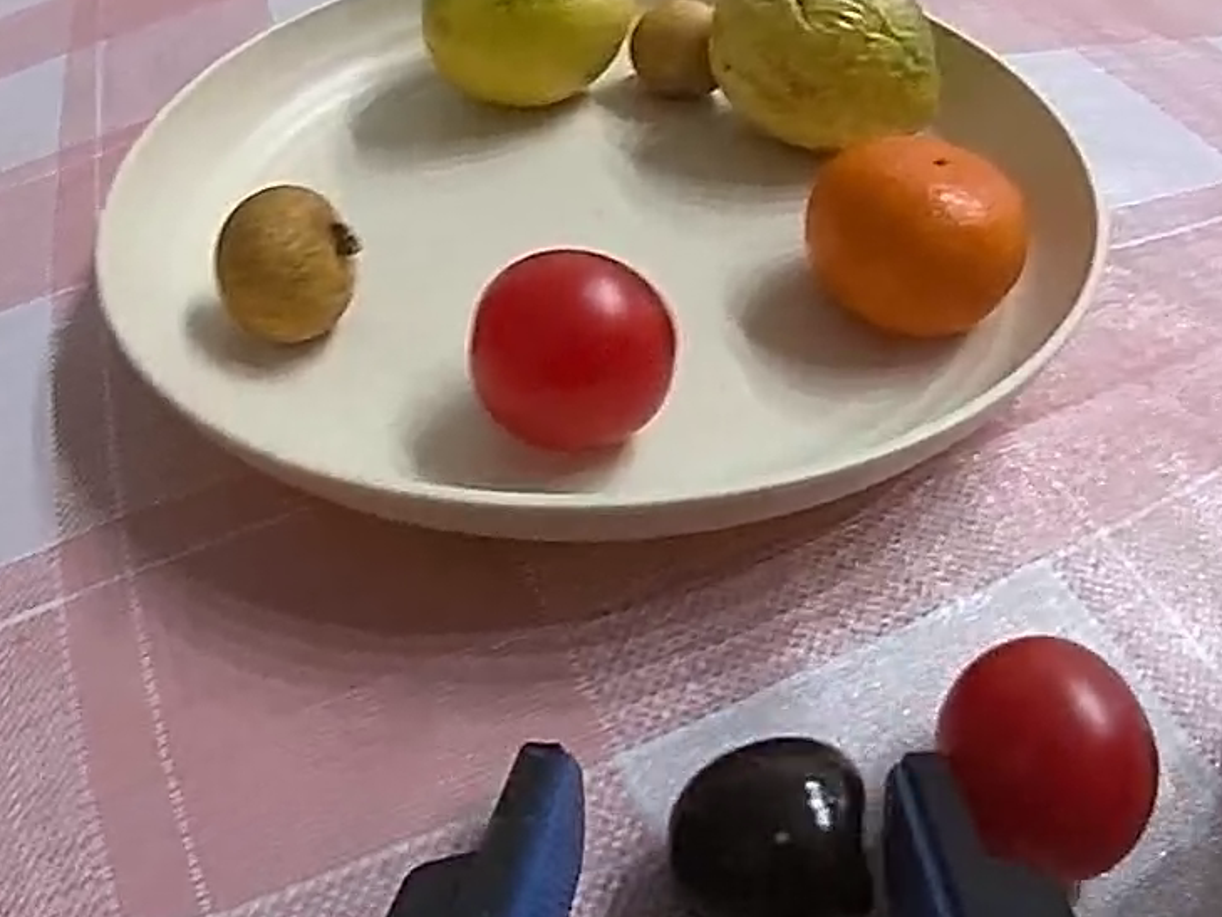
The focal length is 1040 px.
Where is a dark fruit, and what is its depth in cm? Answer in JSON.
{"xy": [771, 839], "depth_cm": 10.8}
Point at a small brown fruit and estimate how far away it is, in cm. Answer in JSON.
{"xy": [280, 265], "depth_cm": 16.1}
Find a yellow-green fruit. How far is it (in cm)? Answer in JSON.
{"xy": [523, 9], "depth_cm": 20.2}
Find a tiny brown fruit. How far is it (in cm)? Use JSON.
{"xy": [674, 51], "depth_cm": 22.8}
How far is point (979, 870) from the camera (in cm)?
9.2
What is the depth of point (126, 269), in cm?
16.1
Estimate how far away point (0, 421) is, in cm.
16.7
